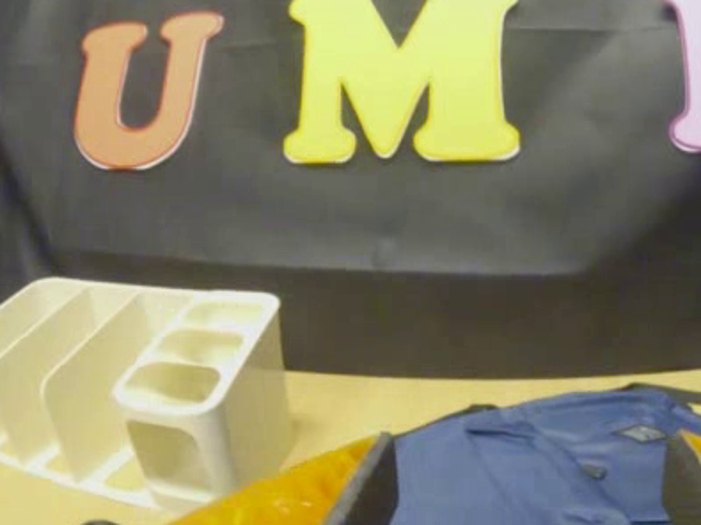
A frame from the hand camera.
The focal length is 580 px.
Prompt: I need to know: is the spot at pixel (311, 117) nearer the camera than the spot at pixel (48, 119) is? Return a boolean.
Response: true

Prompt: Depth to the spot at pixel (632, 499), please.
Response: 0.372 metres

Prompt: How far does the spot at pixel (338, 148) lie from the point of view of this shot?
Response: 0.843 metres

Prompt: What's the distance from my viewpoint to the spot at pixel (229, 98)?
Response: 0.898 metres

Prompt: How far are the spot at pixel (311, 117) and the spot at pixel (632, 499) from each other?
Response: 0.716 metres

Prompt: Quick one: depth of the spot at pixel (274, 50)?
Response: 0.871 metres

